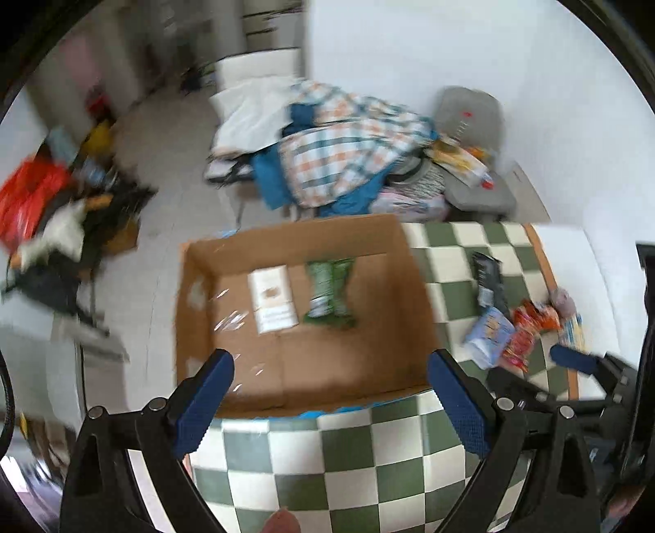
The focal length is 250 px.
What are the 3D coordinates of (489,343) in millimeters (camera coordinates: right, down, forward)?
(269, 100, 353)

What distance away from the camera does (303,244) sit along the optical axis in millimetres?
381

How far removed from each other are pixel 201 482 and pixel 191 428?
40.3 centimetres

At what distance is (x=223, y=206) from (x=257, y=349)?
1309 millimetres

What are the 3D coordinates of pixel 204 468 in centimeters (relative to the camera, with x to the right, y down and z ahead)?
(-21.1, 31.1, 30.0)

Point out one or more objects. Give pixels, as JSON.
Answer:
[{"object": "red bag", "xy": [25, 197]}]

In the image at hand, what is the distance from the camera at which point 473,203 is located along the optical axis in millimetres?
909

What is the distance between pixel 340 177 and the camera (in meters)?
0.862

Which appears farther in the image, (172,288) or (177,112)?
(177,112)

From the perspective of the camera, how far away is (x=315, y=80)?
80.9 cm

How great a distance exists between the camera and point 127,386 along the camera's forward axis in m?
0.971

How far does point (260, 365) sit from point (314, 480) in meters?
0.206

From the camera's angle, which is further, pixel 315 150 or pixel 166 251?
pixel 166 251

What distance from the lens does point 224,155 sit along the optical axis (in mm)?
944

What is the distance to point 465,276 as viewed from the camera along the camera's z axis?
44.0 centimetres

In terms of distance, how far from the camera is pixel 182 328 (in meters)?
0.305

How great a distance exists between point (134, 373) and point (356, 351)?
4.354 feet

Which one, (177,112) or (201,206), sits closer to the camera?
(201,206)
